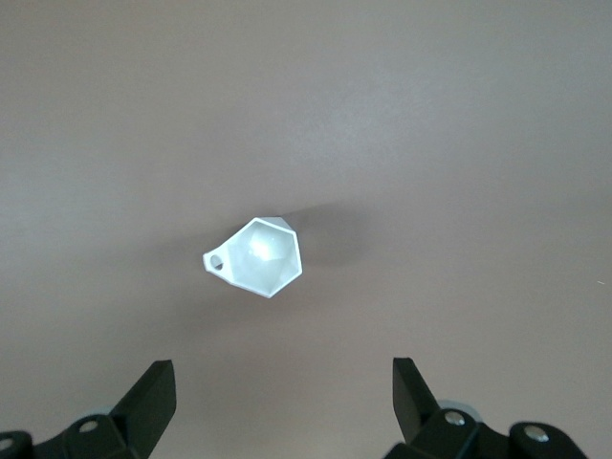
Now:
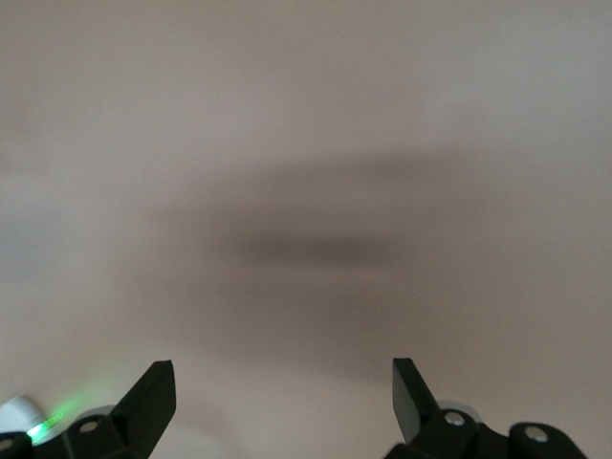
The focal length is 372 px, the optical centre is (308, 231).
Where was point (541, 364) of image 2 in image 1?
[286, 364]
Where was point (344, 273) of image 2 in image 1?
[118, 335]
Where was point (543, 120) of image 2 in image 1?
[229, 185]
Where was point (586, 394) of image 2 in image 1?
[320, 376]
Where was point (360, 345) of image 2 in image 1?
hidden
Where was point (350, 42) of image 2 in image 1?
[74, 143]
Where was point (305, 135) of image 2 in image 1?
[53, 222]
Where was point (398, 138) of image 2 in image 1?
[132, 212]
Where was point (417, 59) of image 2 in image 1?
[130, 152]
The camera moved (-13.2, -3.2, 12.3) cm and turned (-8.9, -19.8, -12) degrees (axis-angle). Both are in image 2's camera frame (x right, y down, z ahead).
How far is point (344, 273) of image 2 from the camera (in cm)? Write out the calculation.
In image 1: (118, 335)
Lens distortion: small
Corrected for the turn = (118, 335) rotated by (8.9, 19.8, 12) degrees = (253, 243)
Disparity in x = 253 - 344 = -91 px
Pixels from centre = 253 - 308 = -55 px
Depth = (focal length × move right - pixels from centre × move ahead) / disparity = (372 × (-13.2) - (-55) × 12.3) / (-91) = (-4910.4 - (-676.5)) / (-91) = -4233.9 / (-91) = 46.5 cm
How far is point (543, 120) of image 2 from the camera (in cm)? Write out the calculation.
In image 1: (229, 185)
Lens distortion: small
Corrected for the turn = (229, 185) rotated by (8.9, 19.8, 12) degrees = (376, 123)
Disparity in x = 376 - 543 = -167 px
Pixels from centre = 376 - 308 = 68 px
Depth = (focal length × move right - pixels from centre × move ahead) / disparity = (372 × (-13.2) - 68 × 12.3) / (-167) = (-4910.4 - 836.4) / (-167) = -5746.8 / (-167) = 34.4 cm
